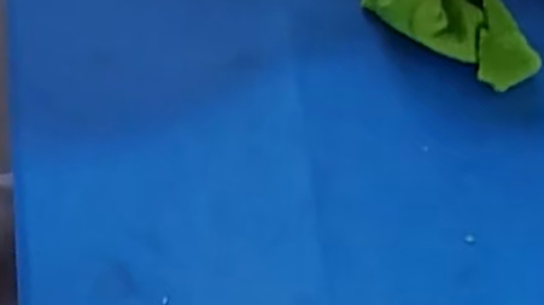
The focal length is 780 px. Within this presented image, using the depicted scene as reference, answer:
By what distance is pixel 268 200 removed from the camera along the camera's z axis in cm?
40.9

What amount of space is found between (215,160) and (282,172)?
37mm

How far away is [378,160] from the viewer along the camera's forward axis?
42.8 centimetres

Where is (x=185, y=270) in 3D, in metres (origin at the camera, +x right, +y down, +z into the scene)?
(-0.044, 0.059, 0.385)

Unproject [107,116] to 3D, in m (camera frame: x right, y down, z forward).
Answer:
(-0.092, -0.020, 0.425)

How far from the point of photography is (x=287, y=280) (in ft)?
1.275

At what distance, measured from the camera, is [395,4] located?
45.2cm

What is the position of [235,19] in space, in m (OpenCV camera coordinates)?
(-0.022, -0.078, 0.453)

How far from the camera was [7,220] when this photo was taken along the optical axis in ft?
1.612

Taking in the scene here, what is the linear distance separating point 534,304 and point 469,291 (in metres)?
0.031

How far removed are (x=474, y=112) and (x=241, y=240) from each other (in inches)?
5.91

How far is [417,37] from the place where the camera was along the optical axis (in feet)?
1.488

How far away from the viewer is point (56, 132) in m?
0.414

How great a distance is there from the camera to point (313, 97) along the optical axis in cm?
44.3

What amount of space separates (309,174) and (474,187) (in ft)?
0.285

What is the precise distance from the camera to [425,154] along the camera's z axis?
0.430 metres

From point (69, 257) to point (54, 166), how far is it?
0.051 m

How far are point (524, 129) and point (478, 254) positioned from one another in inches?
3.22
